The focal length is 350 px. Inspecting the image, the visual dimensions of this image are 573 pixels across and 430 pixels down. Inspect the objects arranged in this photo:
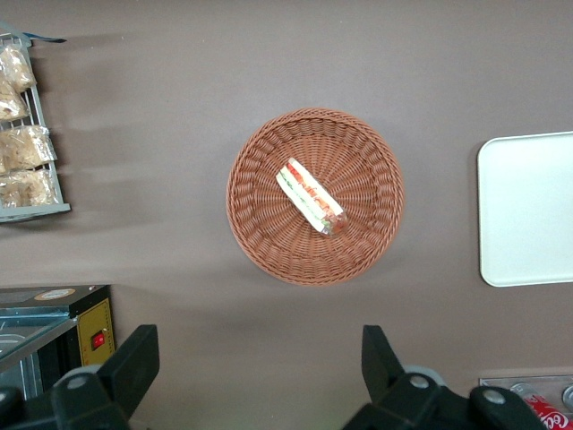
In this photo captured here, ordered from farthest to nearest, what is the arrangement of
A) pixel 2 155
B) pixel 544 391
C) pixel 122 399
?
1. pixel 544 391
2. pixel 2 155
3. pixel 122 399

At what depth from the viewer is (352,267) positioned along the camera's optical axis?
1.948 ft

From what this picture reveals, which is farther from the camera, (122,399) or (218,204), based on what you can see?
(218,204)

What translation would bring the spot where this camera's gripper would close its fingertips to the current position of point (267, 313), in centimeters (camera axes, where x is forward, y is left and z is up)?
(49.1, 2.9, -12.4)

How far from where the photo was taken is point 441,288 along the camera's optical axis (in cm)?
63.6

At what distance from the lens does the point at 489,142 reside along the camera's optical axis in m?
0.602

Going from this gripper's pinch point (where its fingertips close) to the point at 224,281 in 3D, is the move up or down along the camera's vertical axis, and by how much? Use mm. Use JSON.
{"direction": "down", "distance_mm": 64}

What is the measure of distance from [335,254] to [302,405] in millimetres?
307

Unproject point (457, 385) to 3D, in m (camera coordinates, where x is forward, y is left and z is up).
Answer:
(0.654, -0.319, -0.315)

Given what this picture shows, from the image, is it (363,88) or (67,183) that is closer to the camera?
(363,88)

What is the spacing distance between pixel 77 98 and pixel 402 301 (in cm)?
70.1

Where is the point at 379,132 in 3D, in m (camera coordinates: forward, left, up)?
(0.611, -0.159, 0.154)

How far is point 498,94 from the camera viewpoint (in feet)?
1.954

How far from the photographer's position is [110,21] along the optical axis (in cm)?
60.9

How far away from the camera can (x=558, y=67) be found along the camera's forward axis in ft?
1.925

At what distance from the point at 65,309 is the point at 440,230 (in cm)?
64.1

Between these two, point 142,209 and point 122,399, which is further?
point 142,209

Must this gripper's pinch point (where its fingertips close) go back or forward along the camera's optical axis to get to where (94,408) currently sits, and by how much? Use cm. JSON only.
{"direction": "back", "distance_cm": 7.0}

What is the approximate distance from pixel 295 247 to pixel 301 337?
174 mm

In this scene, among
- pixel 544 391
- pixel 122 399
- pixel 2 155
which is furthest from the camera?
pixel 544 391

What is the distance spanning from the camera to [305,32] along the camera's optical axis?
1.960 feet

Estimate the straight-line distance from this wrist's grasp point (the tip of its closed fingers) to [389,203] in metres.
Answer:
0.462

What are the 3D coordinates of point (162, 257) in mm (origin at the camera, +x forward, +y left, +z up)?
(652, 238, -71)

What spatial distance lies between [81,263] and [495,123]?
2.621 feet

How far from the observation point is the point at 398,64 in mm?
597

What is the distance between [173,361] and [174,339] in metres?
0.046

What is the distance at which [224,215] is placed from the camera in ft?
2.093
